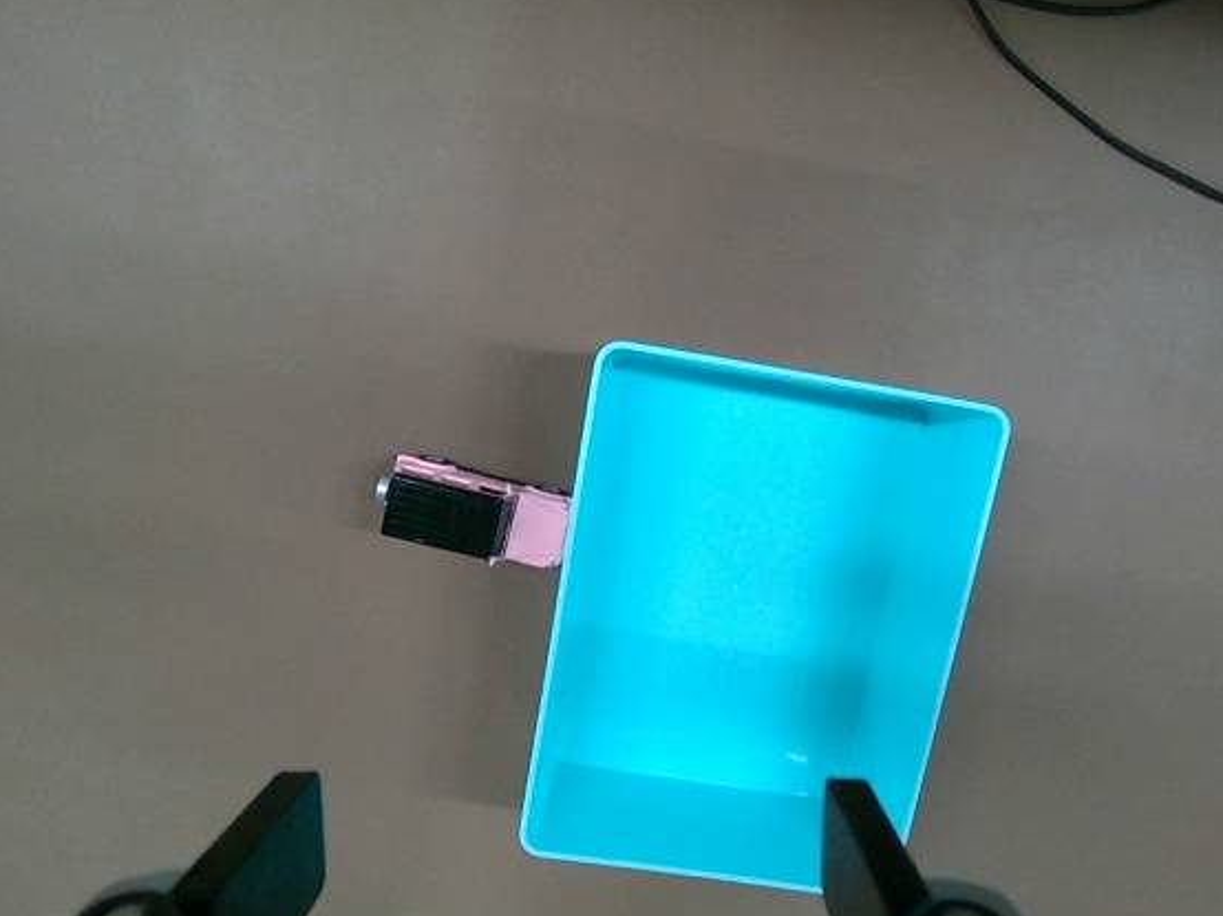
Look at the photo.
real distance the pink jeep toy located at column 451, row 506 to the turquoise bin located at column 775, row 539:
22.5 centimetres.
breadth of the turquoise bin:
26.4 centimetres.
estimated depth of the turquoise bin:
60.1 centimetres.
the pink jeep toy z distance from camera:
53.5 centimetres.
